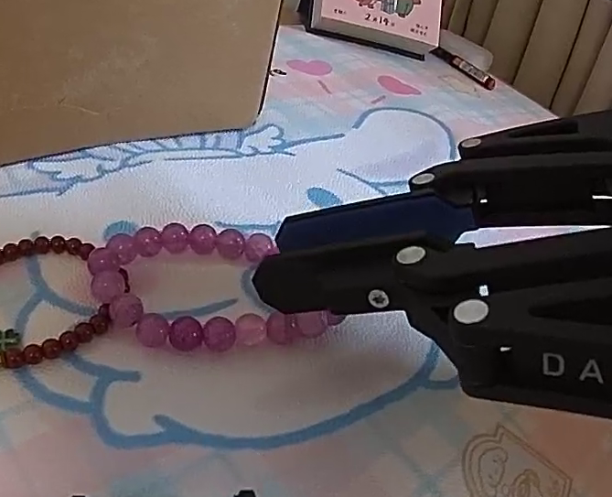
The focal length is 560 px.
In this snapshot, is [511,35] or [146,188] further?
[511,35]

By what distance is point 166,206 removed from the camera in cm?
21.1

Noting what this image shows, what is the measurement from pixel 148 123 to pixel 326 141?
0.309ft

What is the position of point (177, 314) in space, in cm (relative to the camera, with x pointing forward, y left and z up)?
(16.8, 3.9, -2.0)

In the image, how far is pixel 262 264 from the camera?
154 mm

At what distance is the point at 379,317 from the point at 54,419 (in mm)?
111

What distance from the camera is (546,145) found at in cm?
15.7

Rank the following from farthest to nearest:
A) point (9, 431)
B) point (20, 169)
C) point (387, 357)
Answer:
point (20, 169) > point (387, 357) > point (9, 431)

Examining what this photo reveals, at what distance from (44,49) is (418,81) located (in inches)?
11.58

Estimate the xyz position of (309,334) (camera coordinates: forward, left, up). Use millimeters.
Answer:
(169, -1, -26)

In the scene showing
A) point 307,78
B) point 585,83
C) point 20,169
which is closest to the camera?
point 20,169

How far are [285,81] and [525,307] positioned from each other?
28.0 cm

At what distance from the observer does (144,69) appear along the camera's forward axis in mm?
223

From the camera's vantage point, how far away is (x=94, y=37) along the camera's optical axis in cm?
20.0

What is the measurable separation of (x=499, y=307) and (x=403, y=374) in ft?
0.25

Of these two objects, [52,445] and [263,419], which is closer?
[52,445]

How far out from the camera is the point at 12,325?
0.494 ft

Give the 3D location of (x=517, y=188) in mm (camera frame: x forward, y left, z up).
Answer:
(154, -61, 20)

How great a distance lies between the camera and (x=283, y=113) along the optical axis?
309 mm

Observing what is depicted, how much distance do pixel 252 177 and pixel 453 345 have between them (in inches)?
6.12

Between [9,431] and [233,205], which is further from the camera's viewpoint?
[233,205]

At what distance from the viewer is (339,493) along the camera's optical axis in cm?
13.5

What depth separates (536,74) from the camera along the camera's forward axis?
599 millimetres
